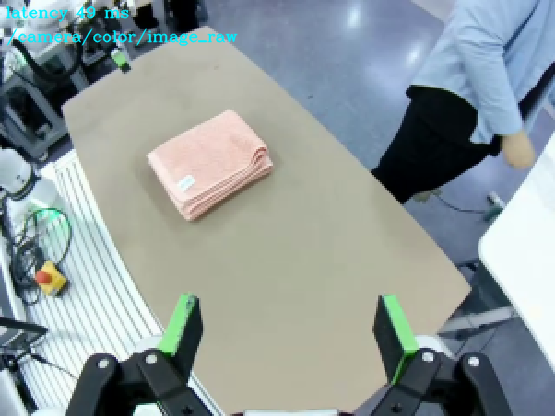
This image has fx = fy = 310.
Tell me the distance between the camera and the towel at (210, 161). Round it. Roughly 27 in.
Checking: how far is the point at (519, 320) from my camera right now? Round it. About 54 in from the camera.
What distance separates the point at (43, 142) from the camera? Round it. I'd say 69 in.
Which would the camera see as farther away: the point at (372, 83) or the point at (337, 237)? The point at (372, 83) is the more distant one.
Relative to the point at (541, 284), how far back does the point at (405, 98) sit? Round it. Close to 53 in.
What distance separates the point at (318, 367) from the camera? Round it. Approximately 22 in.
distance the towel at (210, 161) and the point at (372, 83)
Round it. They're about 70 in apart.
